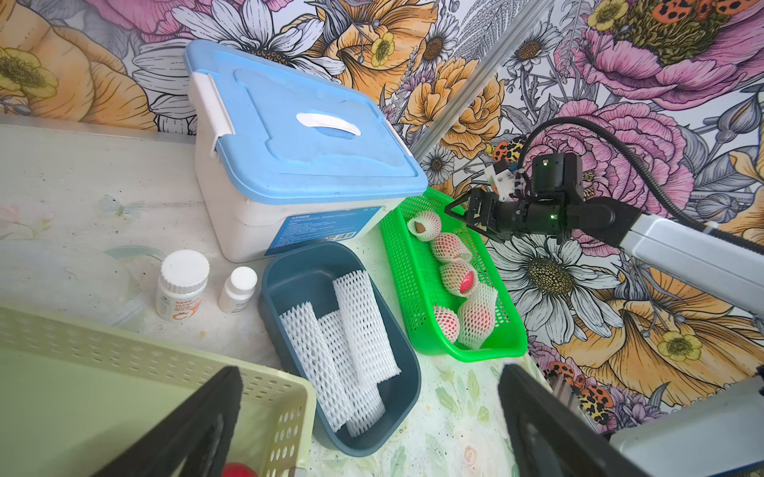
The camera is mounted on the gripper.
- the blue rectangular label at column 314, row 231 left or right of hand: left
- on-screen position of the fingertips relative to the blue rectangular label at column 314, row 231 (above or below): below
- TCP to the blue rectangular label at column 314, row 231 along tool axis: 30.3 cm
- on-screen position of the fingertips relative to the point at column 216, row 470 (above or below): above
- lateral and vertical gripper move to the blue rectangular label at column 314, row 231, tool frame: left 9.1 cm and down 9.7 cm
